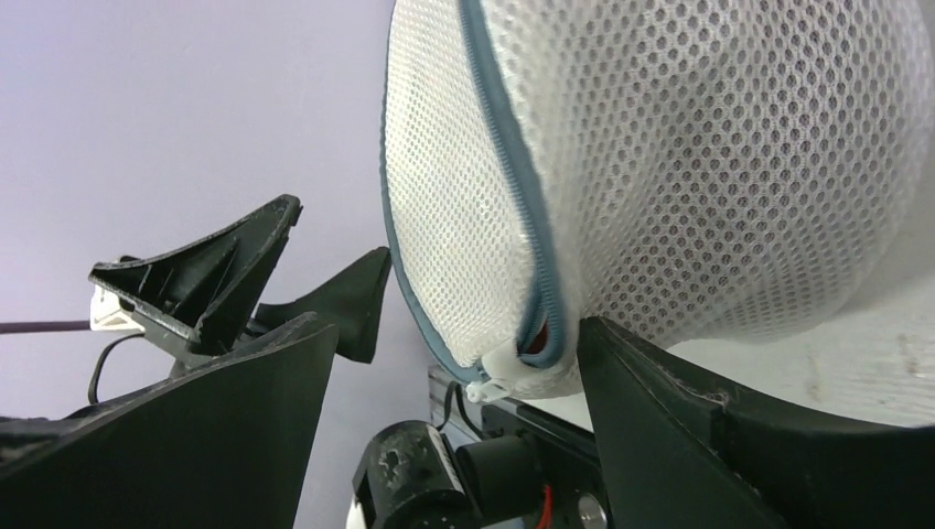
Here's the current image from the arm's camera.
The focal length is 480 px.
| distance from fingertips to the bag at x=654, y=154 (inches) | 2.9 |
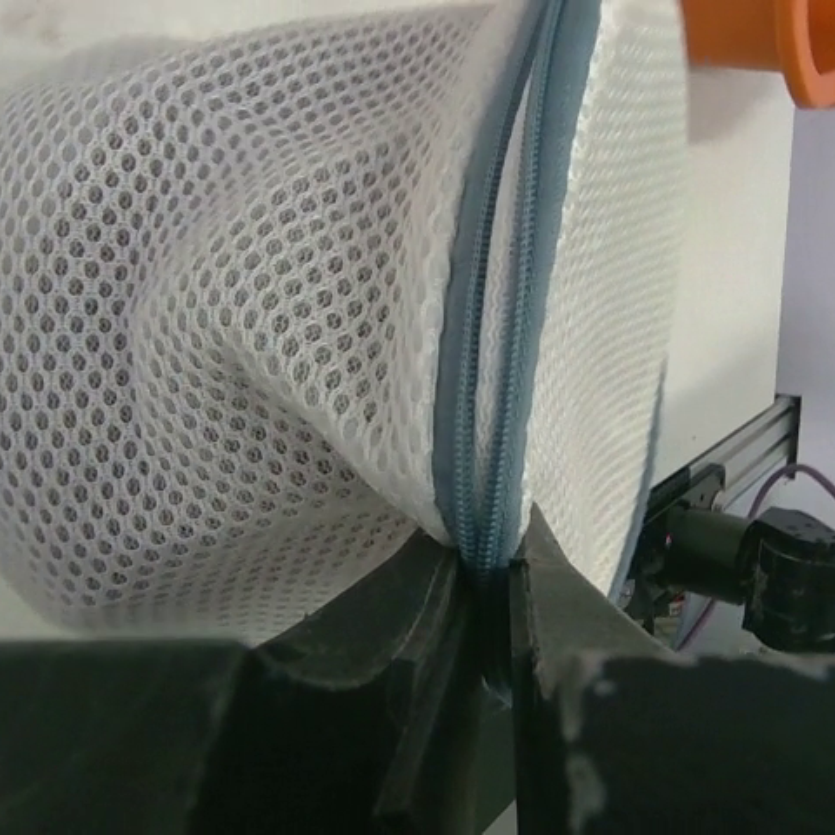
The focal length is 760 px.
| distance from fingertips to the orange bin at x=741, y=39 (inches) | 12.5 |
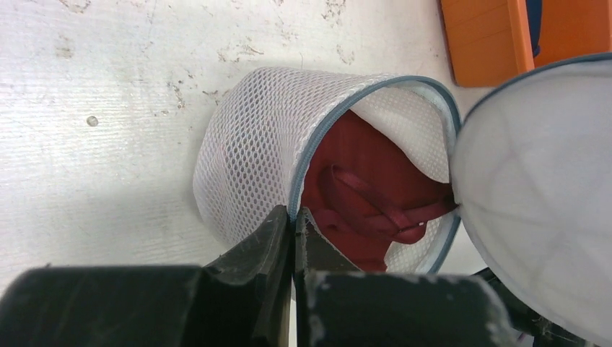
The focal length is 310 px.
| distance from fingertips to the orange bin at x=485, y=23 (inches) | 13.8 |
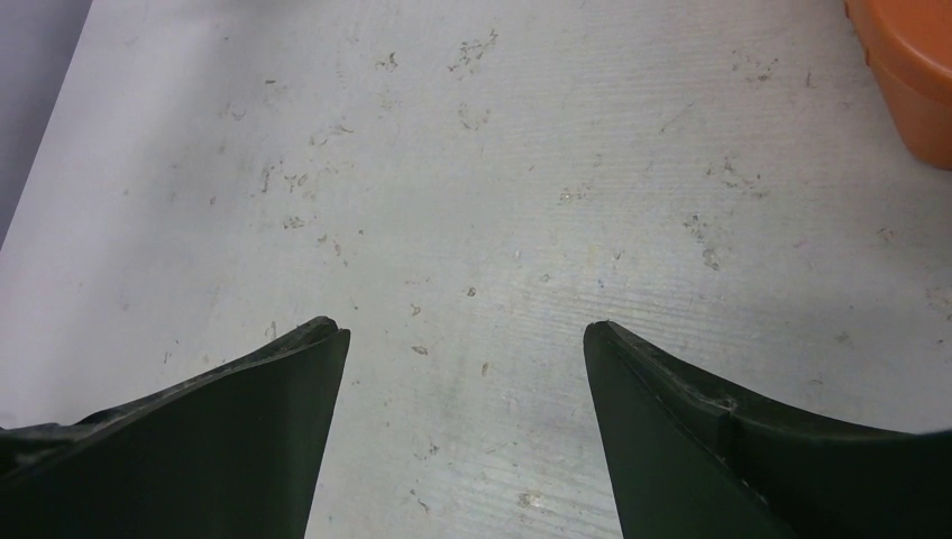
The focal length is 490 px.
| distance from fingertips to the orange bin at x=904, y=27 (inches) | 5.4 |
